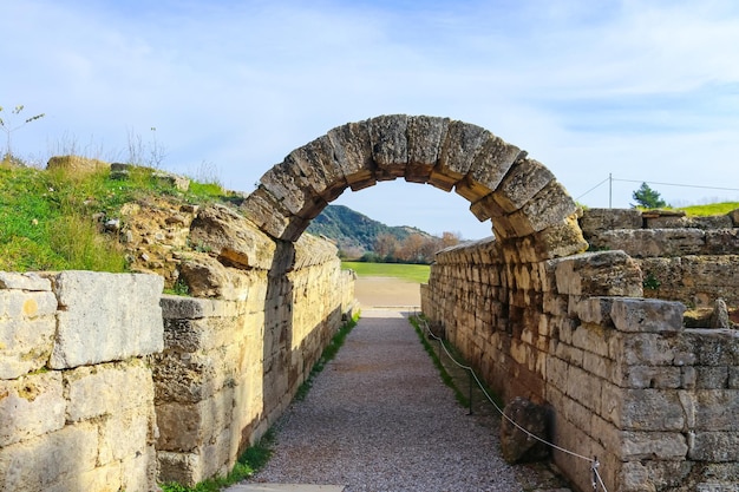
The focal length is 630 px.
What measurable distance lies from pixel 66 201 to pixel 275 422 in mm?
4231

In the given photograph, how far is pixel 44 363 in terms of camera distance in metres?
3.32

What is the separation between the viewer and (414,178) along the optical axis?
27.4 ft

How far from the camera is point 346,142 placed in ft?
24.7

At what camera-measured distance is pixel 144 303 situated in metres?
4.30

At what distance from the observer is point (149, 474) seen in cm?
434

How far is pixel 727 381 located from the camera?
531 cm

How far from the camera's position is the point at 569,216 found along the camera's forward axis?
740 cm

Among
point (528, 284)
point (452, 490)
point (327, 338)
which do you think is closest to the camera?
point (452, 490)

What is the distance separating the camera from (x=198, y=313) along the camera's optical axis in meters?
5.65

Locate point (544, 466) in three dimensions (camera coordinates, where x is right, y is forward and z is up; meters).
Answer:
(1.95, 7.06, -2.46)

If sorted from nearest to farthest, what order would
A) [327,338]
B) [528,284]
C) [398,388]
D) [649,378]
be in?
1. [649,378]
2. [528,284]
3. [398,388]
4. [327,338]

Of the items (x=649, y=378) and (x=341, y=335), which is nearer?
(x=649, y=378)

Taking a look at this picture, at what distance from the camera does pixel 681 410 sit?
17.4ft

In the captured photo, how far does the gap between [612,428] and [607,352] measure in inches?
25.9

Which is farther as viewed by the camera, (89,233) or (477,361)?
(477,361)

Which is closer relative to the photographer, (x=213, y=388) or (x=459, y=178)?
(x=213, y=388)

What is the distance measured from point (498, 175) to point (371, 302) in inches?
1098

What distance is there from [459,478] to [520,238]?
3.11m

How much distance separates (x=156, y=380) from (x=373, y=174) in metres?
3.64

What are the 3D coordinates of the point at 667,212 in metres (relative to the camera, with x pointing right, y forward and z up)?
(3.78, 8.04, 0.42)

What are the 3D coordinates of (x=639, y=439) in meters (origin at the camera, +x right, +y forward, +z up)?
(2.24, 5.27, -1.61)

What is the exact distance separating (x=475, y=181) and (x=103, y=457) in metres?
5.08
